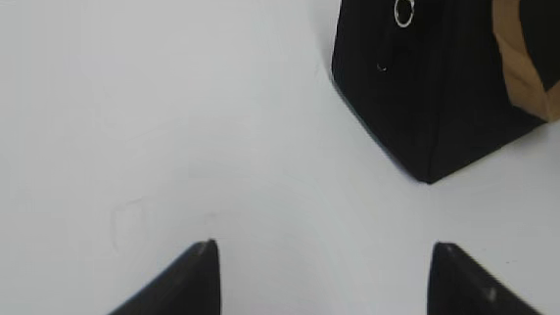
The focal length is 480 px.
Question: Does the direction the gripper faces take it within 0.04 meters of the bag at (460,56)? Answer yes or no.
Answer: no

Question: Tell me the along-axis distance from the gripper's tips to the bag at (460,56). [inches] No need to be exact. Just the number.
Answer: 7

